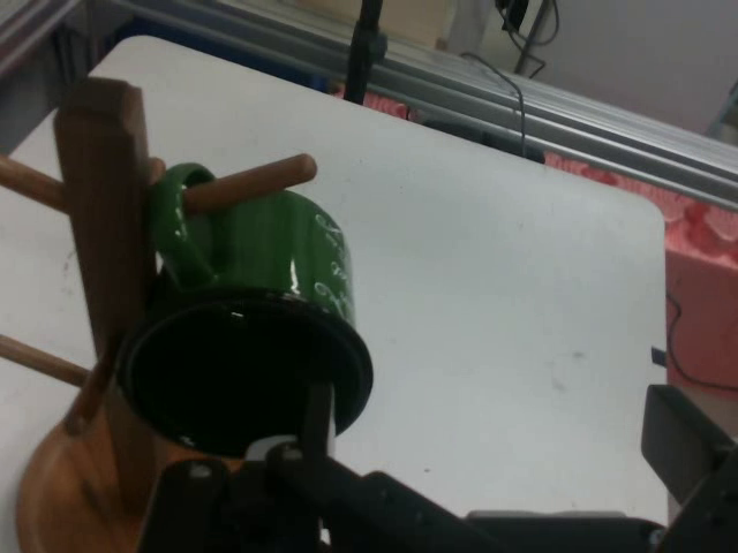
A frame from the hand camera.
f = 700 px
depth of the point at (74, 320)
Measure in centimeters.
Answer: 53.0 centimeters
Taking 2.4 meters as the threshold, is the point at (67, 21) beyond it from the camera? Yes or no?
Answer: No
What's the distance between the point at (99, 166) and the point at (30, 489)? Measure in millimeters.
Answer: 303 millimeters
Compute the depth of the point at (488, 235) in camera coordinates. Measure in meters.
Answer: 0.668 meters
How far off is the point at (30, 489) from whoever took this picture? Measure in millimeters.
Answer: 430 millimeters
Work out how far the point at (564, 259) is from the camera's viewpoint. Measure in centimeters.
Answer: 66.7 centimeters
